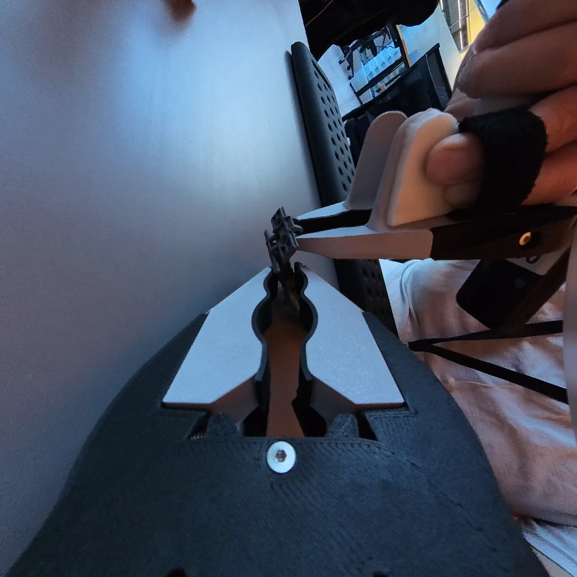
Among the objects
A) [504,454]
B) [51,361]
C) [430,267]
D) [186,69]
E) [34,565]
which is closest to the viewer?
[34,565]

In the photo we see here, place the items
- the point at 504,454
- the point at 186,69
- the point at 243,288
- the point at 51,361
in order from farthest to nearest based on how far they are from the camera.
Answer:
the point at 504,454, the point at 186,69, the point at 243,288, the point at 51,361

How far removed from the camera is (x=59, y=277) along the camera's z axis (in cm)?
8.3

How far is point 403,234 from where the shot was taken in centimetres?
10.9

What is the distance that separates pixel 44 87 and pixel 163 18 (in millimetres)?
116

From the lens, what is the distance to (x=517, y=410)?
0.885 feet

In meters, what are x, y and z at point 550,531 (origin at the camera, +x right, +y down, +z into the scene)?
(0.266, 0.247, 0.246)

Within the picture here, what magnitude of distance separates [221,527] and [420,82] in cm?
196.9

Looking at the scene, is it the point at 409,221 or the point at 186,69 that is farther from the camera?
the point at 186,69

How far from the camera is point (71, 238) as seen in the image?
0.292 ft

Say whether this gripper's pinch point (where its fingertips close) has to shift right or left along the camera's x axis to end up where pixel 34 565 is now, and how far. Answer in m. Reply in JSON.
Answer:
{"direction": "left", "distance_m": 0.042}

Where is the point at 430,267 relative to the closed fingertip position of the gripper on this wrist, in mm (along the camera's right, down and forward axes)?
(211, -17, 207)

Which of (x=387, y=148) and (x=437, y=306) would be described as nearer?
(x=387, y=148)

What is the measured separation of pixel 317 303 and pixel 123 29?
0.18m

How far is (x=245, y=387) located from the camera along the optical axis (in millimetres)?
69

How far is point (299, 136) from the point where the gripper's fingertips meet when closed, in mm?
205

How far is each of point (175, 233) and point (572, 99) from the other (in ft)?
0.55

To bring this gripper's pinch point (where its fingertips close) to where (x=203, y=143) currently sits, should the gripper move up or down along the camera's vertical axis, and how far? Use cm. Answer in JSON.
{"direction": "up", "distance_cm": 7.9}

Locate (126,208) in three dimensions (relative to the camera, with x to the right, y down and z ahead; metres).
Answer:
(-0.072, -0.035, 0.108)

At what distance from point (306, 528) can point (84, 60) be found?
18.7 centimetres

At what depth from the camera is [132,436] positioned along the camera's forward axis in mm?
58

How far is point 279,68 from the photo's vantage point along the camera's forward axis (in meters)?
0.29

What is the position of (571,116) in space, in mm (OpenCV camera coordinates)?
(102, -62, 87)

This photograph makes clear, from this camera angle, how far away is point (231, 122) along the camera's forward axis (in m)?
0.18

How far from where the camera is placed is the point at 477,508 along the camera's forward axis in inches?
1.81

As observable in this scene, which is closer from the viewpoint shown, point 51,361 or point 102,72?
point 51,361

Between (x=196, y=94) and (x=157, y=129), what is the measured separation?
55mm
